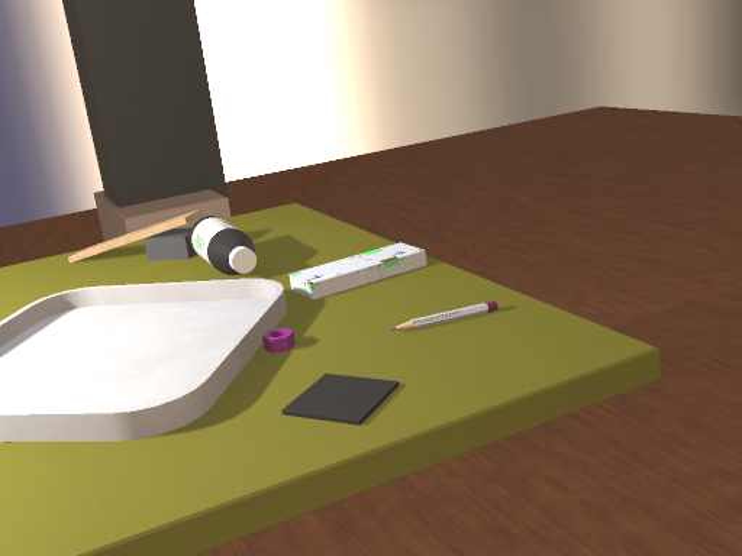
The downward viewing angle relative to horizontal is 18°.
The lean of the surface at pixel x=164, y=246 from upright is 0°.
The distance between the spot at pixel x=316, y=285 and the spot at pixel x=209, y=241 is 191 millimeters.
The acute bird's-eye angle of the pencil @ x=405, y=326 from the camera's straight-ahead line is 75°.
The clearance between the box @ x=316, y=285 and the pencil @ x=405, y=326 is 147 millimeters.
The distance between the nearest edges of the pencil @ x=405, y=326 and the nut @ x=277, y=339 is 89 millimeters.
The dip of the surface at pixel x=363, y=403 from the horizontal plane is 1°.
